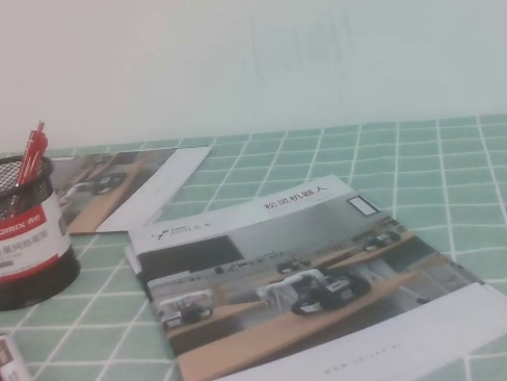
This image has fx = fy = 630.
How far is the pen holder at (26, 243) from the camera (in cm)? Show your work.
Real size ~ 11.2 cm
Edge pixels: (39, 164), (39, 301)
Size in pixels = 301 - 164 = 137 px
Depth = focal length * real size / size in pixels = 630 * 11.2 / 137 = 51.5 cm
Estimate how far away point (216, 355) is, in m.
0.411
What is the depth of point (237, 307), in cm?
46.0
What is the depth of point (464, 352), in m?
0.394
